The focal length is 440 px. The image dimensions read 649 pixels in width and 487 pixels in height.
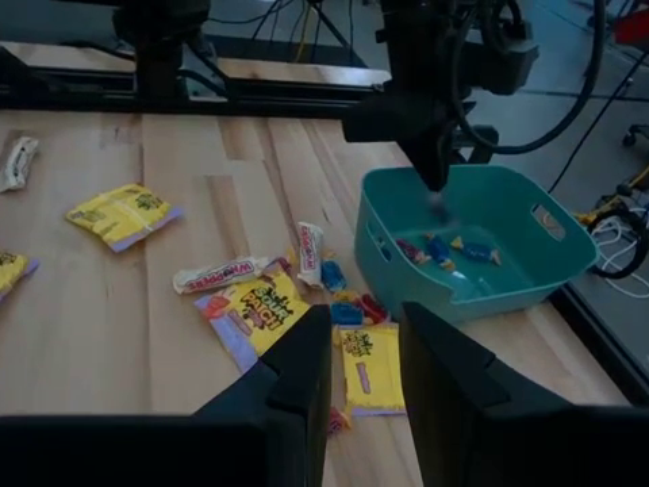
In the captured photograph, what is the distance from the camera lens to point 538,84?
3370 mm

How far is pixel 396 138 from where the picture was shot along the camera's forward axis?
0.34m

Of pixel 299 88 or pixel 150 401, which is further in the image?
pixel 299 88

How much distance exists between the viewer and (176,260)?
0.39 meters

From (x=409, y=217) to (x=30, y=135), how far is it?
0.42 metres

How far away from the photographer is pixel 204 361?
1.064 feet

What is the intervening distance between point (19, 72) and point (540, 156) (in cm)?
268.3

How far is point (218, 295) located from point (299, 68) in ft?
1.65

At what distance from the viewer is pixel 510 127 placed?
2.82m

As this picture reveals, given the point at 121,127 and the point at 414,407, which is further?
the point at 121,127

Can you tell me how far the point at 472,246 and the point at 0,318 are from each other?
431mm

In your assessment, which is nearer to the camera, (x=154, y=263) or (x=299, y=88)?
(x=154, y=263)

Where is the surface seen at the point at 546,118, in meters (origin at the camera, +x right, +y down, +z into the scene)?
(1.525, -0.859, 3.056)

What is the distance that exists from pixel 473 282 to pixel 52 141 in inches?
18.58

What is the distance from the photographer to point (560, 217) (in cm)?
43.8

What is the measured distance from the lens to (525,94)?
131.02 inches

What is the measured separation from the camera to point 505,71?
333mm

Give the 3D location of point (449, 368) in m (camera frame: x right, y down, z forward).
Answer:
(0.020, 0.020, 0.071)

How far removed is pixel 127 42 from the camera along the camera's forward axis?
0.50m

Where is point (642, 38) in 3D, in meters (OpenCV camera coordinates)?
(2.466, -1.589, 3.461)

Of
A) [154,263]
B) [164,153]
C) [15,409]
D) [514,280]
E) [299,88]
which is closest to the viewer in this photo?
[15,409]

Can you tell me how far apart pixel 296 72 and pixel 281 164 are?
256 mm

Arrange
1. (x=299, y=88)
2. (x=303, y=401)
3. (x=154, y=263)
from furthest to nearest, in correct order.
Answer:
(x=299, y=88), (x=154, y=263), (x=303, y=401)
